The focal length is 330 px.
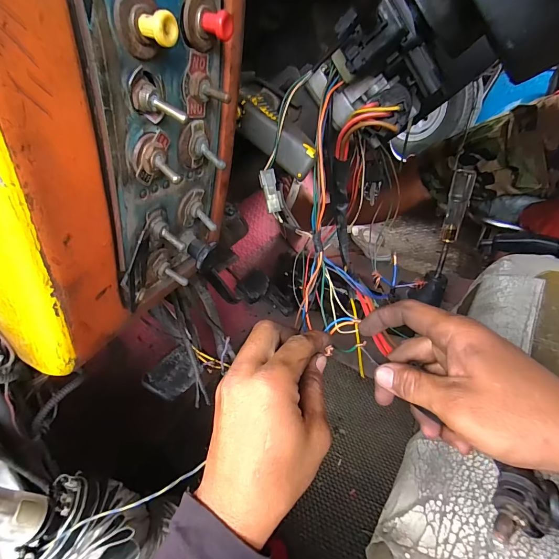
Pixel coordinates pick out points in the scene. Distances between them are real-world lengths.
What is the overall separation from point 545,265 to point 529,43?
14.73 inches

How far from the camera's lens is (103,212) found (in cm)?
17.3

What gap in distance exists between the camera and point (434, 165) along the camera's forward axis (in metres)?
0.812

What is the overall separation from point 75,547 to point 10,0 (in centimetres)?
36.0

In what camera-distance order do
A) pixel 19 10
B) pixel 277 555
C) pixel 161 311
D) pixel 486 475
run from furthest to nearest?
1. pixel 161 311
2. pixel 277 555
3. pixel 486 475
4. pixel 19 10

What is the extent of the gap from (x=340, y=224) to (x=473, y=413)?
0.243 meters

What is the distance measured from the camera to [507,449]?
0.179 metres

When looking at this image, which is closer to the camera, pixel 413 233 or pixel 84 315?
pixel 84 315

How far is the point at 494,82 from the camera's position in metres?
2.243

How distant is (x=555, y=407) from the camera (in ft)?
0.572

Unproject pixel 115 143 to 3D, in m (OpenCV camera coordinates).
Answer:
(-0.080, -0.067, 0.162)

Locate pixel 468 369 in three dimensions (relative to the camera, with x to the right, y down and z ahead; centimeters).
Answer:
(11.6, 5.5, 20.3)

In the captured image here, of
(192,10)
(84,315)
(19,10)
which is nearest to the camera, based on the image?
(19,10)

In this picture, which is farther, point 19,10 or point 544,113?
point 544,113

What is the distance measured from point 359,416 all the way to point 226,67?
629 mm

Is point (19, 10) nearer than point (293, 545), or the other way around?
point (19, 10)

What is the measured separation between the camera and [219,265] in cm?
67.9

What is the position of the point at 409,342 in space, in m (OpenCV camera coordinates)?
(0.102, 0.050, 0.260)

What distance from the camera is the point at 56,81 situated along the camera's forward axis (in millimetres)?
127

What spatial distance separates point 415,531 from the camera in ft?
0.748

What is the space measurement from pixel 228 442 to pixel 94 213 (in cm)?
15.1

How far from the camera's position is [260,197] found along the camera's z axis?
1.013 m

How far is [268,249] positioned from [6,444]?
0.806 meters
